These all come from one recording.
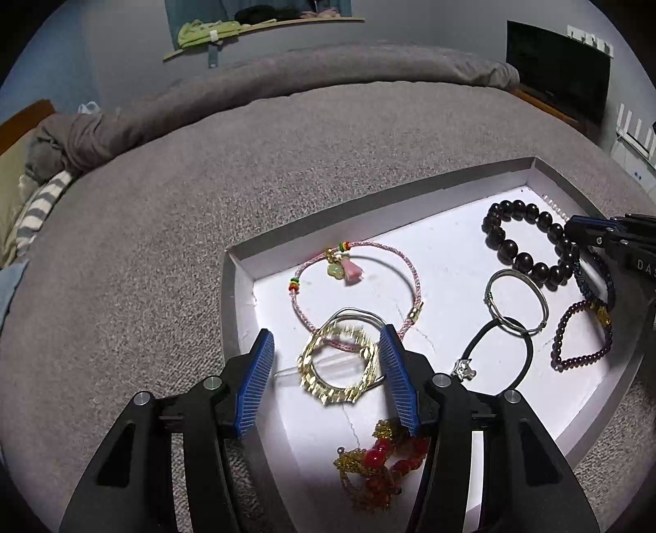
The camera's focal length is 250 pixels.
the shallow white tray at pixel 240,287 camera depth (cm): 14.4
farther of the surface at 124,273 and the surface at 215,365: surface at 124,273
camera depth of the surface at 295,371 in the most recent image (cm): 12.3
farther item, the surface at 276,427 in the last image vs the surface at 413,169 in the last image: surface at 413,169 in the last image
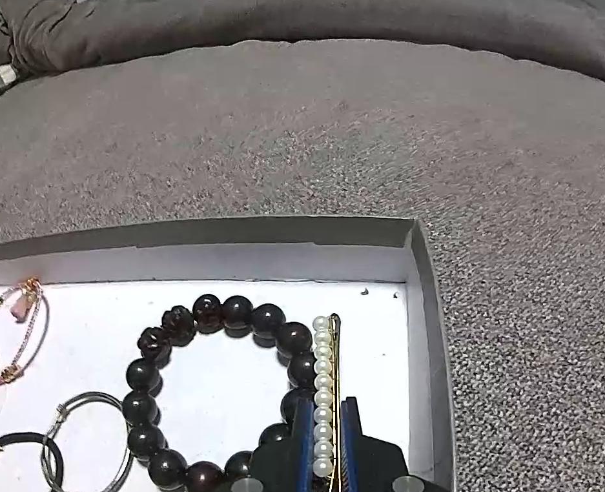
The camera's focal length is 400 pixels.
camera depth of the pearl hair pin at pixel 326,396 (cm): 12.3
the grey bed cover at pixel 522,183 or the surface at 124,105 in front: grey bed cover at pixel 522,183
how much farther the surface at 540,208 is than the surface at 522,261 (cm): 3.5
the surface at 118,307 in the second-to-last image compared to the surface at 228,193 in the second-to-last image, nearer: surface at 118,307 in the second-to-last image
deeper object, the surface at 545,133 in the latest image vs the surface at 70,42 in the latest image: surface at 70,42 in the latest image
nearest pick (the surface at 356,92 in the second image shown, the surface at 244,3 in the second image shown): surface at 356,92 in the second image shown
